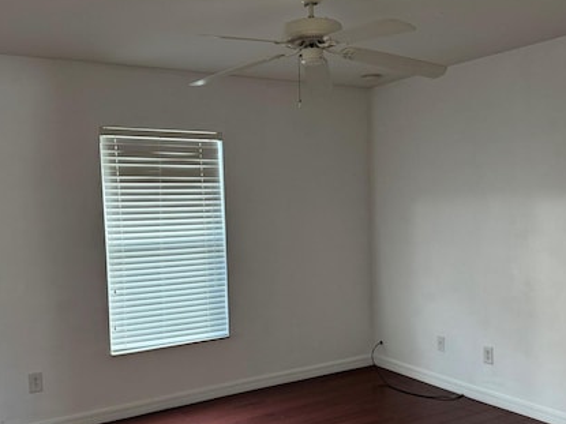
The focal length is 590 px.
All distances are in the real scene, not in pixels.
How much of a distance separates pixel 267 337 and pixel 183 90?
1.90 m

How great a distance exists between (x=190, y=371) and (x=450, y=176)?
2312 millimetres

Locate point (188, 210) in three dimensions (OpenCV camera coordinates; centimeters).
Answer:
(-66, -1, 417)

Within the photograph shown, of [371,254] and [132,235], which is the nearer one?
[132,235]

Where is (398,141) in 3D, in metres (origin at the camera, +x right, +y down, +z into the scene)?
(0.91, -0.55, 4.67)

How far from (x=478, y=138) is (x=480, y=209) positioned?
48 centimetres

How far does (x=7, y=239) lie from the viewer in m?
3.55

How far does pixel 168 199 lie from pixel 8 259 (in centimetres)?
107

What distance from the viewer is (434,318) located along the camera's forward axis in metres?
4.40

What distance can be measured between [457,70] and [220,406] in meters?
2.85

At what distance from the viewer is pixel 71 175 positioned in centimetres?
375

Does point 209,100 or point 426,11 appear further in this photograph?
point 209,100

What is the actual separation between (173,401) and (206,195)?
4.78 feet

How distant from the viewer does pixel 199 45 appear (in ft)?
11.4

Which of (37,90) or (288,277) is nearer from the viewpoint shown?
(37,90)

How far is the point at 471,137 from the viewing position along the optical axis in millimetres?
4069

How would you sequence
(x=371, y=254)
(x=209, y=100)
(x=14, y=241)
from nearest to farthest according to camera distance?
(x=14, y=241)
(x=209, y=100)
(x=371, y=254)

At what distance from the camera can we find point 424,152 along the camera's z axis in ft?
14.6

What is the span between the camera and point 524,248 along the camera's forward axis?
374 centimetres

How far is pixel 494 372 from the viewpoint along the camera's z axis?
3.94 meters

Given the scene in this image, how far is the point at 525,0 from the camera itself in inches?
112

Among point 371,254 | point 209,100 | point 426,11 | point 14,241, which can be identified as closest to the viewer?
point 426,11

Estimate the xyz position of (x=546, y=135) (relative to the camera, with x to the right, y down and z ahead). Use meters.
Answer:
(1.60, -0.46, 3.60)
